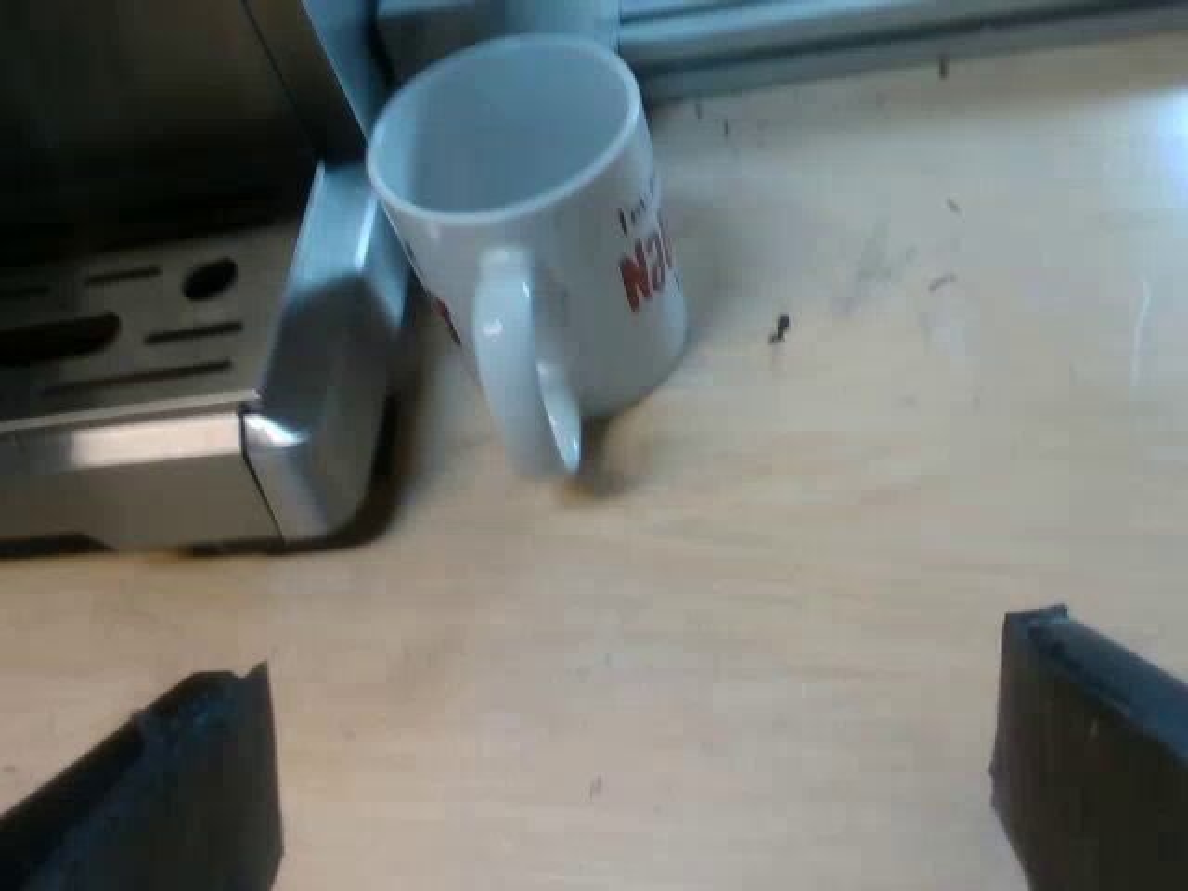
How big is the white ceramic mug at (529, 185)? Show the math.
Physical size ≈ 12.1 cm
Edges: (460, 52), (640, 398)
Size in pixels = √((640 − 460)² + (398 − 52)²) = 390 px
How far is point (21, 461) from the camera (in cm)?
34.3
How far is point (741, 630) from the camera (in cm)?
32.1
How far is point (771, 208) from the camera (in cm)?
41.9
